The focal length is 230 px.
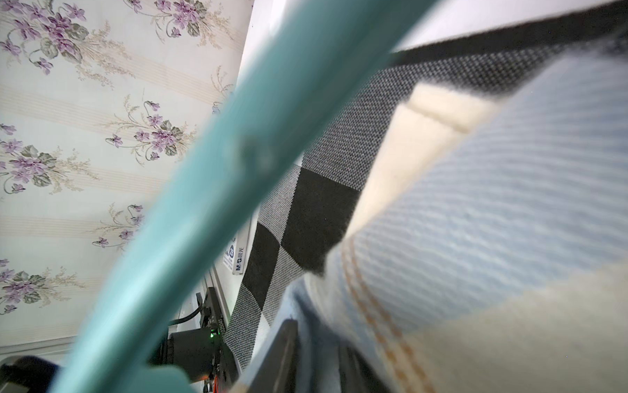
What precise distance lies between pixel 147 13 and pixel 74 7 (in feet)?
0.330

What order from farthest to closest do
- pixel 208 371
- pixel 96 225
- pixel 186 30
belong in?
pixel 96 225
pixel 186 30
pixel 208 371

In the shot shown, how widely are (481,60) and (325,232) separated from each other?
0.421 ft

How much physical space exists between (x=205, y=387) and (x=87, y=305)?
41.6 cm

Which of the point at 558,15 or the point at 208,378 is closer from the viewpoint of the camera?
the point at 558,15

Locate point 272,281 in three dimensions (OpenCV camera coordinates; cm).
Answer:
(-4.2, 7.9, 23.4)

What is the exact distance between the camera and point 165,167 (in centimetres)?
52.0

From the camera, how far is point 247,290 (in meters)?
0.275

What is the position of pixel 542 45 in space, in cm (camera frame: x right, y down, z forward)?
(8.7, -5.4, 8.9)

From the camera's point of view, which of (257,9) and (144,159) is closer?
(257,9)

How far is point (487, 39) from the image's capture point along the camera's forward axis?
10.6 cm

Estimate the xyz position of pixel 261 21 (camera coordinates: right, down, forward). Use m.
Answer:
(-0.090, -0.279, 0.402)

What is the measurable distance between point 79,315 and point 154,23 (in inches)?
23.84

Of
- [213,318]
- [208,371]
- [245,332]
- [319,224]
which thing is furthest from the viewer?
[213,318]

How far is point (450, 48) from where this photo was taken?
11.8 centimetres

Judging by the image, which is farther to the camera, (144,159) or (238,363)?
(144,159)

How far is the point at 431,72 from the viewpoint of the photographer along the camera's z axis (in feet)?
0.406

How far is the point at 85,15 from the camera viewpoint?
0.391 meters

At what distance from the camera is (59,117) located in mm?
415

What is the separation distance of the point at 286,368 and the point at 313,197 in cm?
13.7

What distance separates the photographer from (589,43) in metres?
0.078

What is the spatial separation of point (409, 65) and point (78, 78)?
556mm

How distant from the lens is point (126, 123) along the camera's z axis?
0.463m
